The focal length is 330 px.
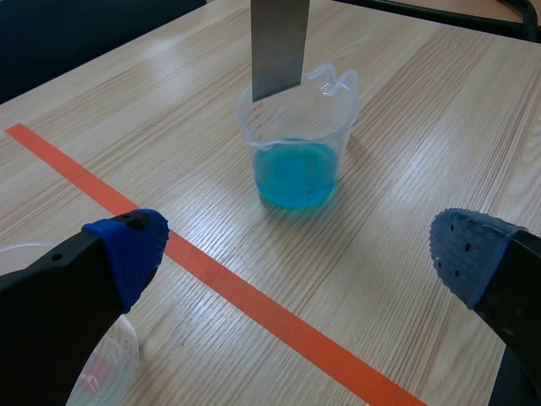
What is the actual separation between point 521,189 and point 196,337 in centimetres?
29.6

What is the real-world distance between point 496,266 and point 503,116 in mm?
348

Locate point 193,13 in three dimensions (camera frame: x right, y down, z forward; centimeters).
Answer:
(-14.1, -35.0, 58.7)

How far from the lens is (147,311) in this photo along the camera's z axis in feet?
0.782

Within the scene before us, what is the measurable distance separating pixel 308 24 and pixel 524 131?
34.5cm

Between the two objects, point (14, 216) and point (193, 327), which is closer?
point (193, 327)

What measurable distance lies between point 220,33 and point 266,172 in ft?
1.226

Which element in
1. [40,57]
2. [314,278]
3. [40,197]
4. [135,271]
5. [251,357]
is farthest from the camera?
[40,57]

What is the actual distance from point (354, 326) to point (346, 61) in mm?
356

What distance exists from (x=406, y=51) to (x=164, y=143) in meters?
0.344

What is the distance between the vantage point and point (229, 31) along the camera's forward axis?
0.526 m

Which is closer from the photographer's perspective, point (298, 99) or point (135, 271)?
point (135, 271)

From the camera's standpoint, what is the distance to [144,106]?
16.04 inches

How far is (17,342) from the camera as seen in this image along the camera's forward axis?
62mm

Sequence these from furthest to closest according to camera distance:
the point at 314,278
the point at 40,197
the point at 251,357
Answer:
the point at 40,197
the point at 314,278
the point at 251,357

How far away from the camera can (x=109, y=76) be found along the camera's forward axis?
463 mm

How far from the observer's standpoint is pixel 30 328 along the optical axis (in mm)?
65

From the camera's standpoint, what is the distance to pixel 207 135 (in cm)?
36.3

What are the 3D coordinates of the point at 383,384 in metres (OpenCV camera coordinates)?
(0.066, 0.105, 0.198)

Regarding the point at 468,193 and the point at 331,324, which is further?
the point at 468,193

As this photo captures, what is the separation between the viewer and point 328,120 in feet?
0.958

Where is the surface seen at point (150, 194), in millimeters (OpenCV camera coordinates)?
(-115, -15, 312)

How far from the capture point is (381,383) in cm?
19.8
